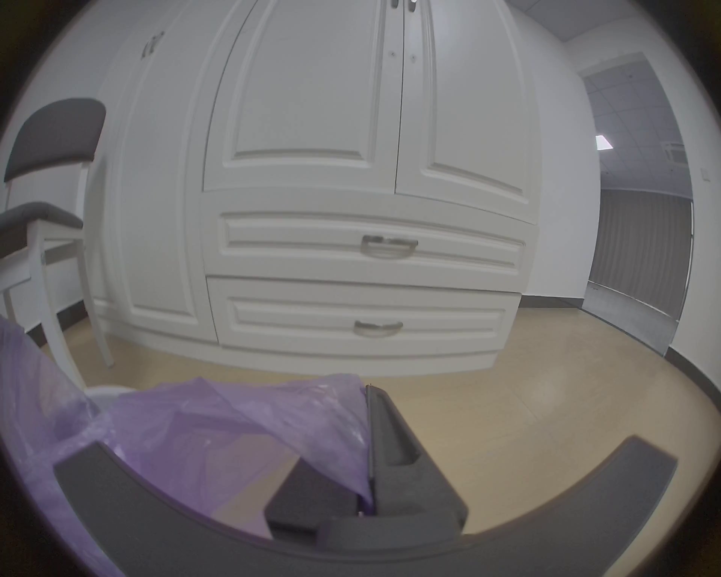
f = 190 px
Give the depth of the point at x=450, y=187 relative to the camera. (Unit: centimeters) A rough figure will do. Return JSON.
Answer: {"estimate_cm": 35}
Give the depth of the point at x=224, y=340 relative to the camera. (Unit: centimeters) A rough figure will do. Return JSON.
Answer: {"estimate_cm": 42}
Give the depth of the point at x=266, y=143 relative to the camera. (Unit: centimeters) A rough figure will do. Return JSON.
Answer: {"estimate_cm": 30}
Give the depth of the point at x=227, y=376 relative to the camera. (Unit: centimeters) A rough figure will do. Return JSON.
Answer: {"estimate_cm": 42}
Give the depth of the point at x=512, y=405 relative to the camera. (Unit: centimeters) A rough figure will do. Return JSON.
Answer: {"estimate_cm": 38}
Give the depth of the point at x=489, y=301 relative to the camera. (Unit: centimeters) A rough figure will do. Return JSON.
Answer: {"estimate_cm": 44}
